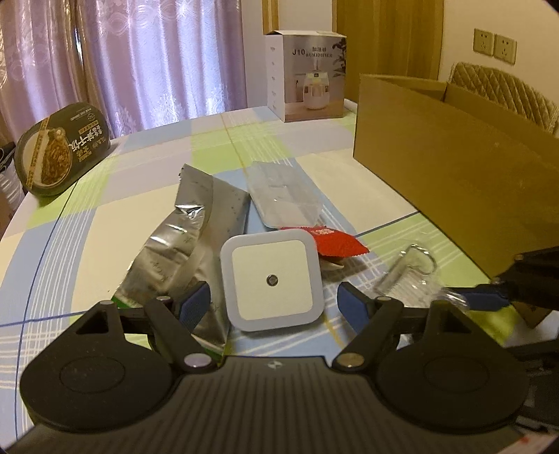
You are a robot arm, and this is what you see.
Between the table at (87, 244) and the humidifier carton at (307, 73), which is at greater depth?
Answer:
the humidifier carton
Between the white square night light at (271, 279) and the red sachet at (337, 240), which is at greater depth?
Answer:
the red sachet
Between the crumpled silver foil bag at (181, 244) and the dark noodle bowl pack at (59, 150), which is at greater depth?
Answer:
the dark noodle bowl pack
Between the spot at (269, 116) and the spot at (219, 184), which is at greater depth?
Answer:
the spot at (269, 116)
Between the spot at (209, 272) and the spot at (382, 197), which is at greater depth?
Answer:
the spot at (382, 197)
